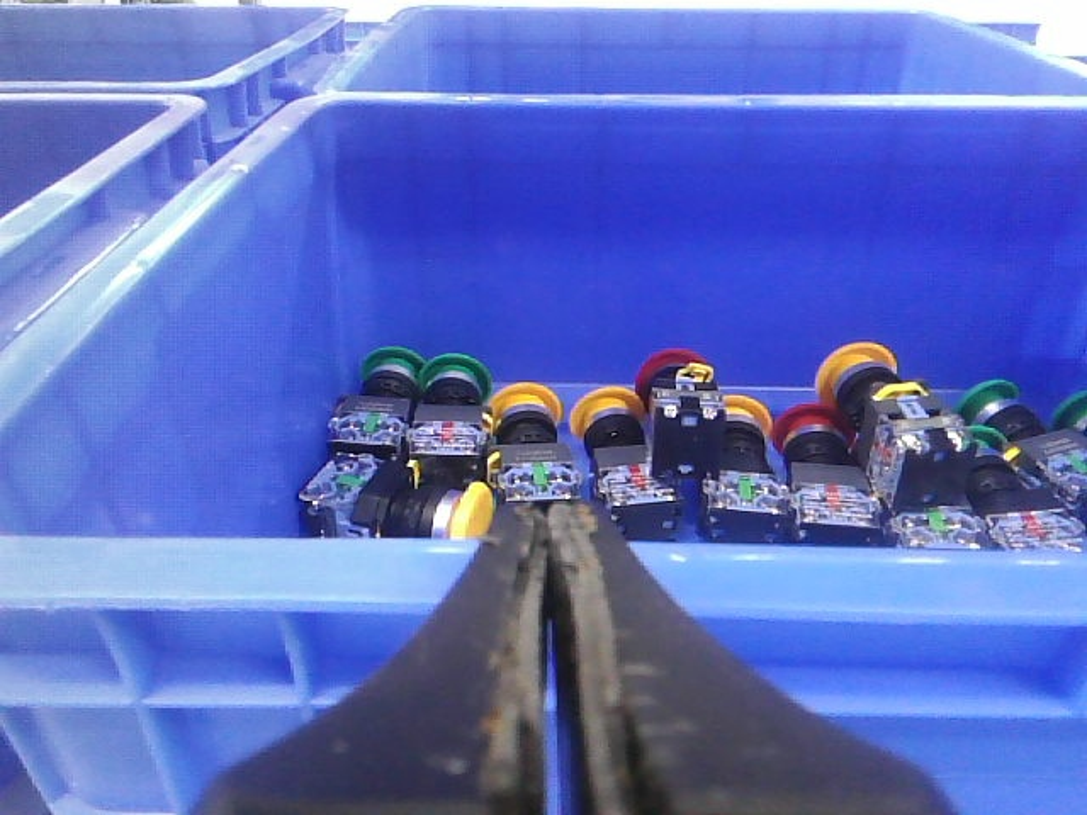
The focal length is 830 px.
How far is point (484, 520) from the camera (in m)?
0.346
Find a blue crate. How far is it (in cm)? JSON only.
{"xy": [556, 241], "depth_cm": 42.6}
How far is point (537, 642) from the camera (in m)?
0.086
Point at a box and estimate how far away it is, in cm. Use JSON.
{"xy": [537, 51], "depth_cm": 66.4}
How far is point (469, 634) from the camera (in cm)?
8.1
